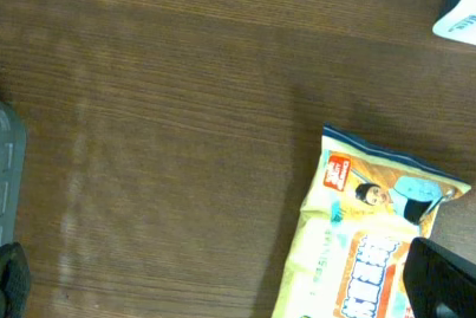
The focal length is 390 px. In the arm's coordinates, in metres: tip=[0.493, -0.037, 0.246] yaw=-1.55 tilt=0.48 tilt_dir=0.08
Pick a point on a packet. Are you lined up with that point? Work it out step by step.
Packet: pixel (377, 194)
Where the gripper would land: (227, 170)
Gap right in the image ≈ 0.122 m
Gap up in the image ≈ -0.016 m
Image right, in the arm's axes = (cos(yaw), sin(yaw)) = (cos(-1.55), sin(-1.55)) = (0.021, -1.000)
Image up, in the arm's axes = (-sin(yaw), cos(yaw)) = (1.000, 0.021)
Move = gap right * image right + gap up * image up = 0.122 * (0.021, -1.000) + (-0.016) * (1.000, 0.021) = (-0.013, -0.122) m
New position = tip + move = (0.493, -0.037) + (-0.013, -0.122) = (0.480, -0.159) m
Distance to move = sqrt((-0.013)^2 + (-0.122)^2) = 0.123 m
Lined up (within 0.02 m)? 0.123 >= 0.02, so no
